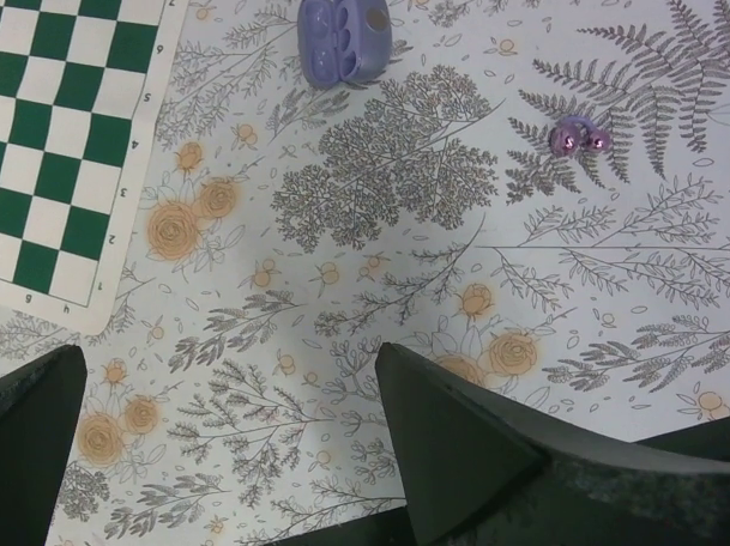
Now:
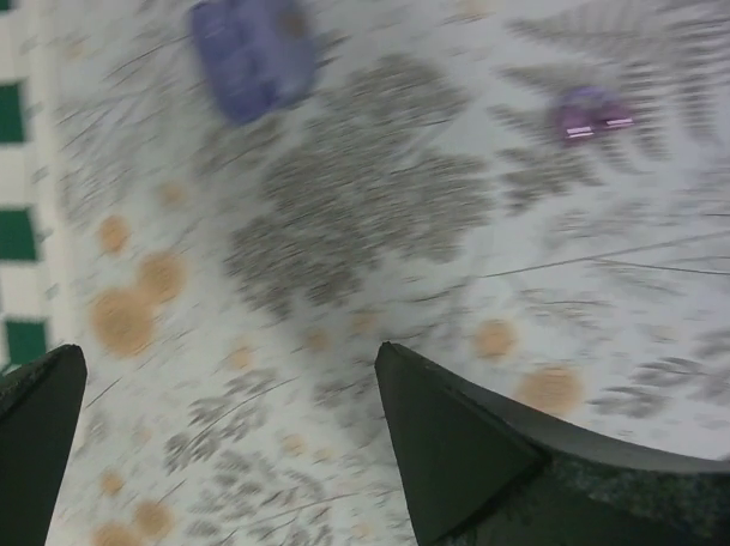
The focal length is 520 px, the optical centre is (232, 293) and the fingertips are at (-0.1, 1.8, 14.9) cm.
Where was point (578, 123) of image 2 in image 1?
[569, 143]
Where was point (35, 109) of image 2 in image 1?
[157, 49]
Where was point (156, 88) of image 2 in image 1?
[260, 53]
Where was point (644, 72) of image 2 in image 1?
[626, 116]
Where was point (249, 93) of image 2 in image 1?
[332, 64]
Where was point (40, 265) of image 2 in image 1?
[120, 169]
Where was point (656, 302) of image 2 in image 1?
[607, 293]
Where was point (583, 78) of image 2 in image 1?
[580, 111]
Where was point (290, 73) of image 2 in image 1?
[366, 55]
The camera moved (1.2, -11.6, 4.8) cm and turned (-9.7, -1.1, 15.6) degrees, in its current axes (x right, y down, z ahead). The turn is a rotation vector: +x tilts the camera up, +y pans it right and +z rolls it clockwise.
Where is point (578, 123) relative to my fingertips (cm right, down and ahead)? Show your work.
In image 1: (569, 143)
Lens distortion: small
With the camera's turn undone = (569, 143) rotated by (9.7, 1.1, -15.6) degrees = (542, -58)
Disparity in y = -58 - 123 = -181 px
Pixels from centre = -58 - 293 = -351 px
Depth = (focal length · move down - pixels from centre · move ahead) / disparity = (520 · (-11.6) - (-351) · 4.8) / (-181) = (-6032 - (-1684.8)) / (-181) = -4347.2 / (-181) = 24.0 cm
Right of the camera ≈ 16.2 cm
Down from the camera ≈ -7.9 cm
Offset = (right, down, depth) - fingertips = (16.2, -7.9, 24.0) - (-0.1, 1.8, 14.9) = (16.3, -9.7, 9.1) cm
Between the fingers? no
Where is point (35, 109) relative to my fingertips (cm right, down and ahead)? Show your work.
In image 1: (157, 49)
Lens distortion: small
With the camera's turn undone = (157, 49) rotated by (9.7, 1.1, -15.6) degrees = (79, -34)
Disparity in y = -34 - 109 = -143 px
Pixels from centre = -34 - 293 = -327 px
Depth = (focal length · move down - pixels from centre · move ahead) / disparity = (520 · (-11.6) - (-327) · 4.8) / (-143) = (-6032 - (-1569.6)) / (-143) = -4462.4 / (-143) = 31.2 cm
Right of the camera = (x - centre x) · depth / focal length = (35 - 232) · 31.2 / 520 = -11.8 cm
Down from the camera = (y - centre y) · depth / focal length = (109 - 293) · 31.2 / 520 = -11.0 cm
Offset = (right, down, depth) - fingertips = (-11.8, -11.0, 31.2) - (-0.1, 1.8, 14.9) = (-11.7, -12.8, 16.3) cm
Between the fingers? no
